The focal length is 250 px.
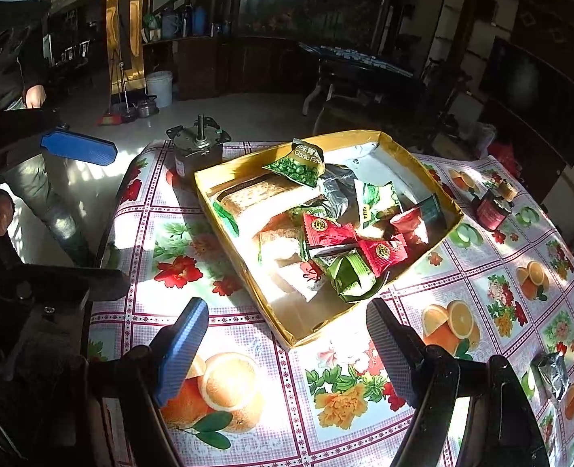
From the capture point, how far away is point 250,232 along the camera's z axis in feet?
0.731

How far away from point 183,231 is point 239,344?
12.2 centimetres

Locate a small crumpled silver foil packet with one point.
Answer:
[551, 373]

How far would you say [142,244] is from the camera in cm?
20.5

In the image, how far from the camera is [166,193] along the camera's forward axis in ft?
0.833

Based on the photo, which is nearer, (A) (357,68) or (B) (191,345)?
(B) (191,345)

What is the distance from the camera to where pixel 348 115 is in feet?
4.282

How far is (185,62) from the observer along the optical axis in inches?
78.09

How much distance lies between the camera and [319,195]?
0.240 metres

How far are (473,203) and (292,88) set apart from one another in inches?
108.34

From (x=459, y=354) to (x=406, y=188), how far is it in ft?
0.781

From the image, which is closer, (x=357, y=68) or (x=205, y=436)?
(x=205, y=436)

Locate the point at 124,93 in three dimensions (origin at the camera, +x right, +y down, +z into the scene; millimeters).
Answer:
(-1614, -1393, 1795)

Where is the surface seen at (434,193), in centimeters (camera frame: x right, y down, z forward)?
(19.9, -5.4, 29.2)

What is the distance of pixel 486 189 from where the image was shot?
403 mm

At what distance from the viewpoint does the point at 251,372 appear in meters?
0.161

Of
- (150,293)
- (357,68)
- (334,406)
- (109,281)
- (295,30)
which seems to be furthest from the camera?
(295,30)

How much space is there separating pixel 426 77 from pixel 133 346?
3173 mm
